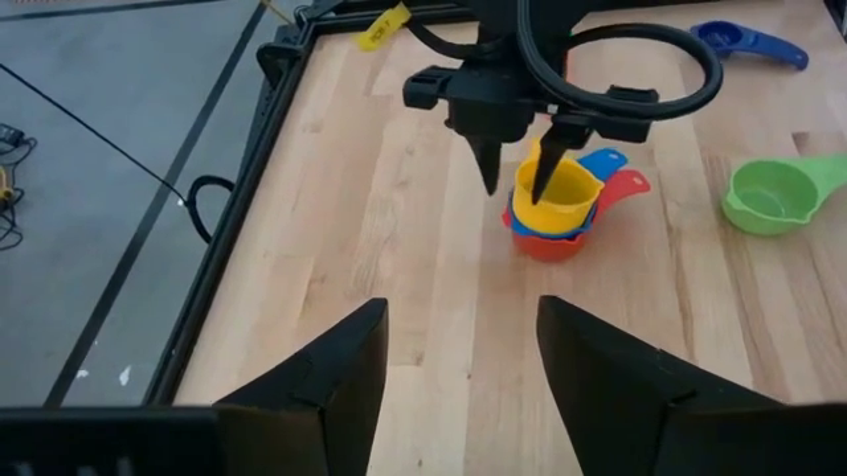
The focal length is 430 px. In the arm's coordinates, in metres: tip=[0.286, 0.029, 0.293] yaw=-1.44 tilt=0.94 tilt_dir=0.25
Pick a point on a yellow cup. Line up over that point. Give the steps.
Yellow cup: pixel (551, 217)
Where the gripper would land: (498, 458)
Offset right in the picture ~ 0.066 m
Offset up in the picture ~ 0.189 m
Picture right, in the arm's axes = (cos(yaw), sin(yaw)) = (cos(-1.44), sin(-1.44)) = (0.130, -0.991)
Picture up, in the arm's axes = (-sin(yaw), cos(yaw)) = (0.991, 0.130)
Move = offset right * picture right + offset up * picture up = 0.066 * (0.130, -0.991) + 0.189 * (0.991, 0.130) = (0.196, -0.041) m
Target = tip + move = (0.286, 0.029) + (0.196, -0.041) = (0.482, -0.012) m
Length of the move = sqrt(0.196**2 + (-0.041)**2) = 0.200 m
Lined up to begin with (within 0.02 m)? 0.200 >= 0.02, so no
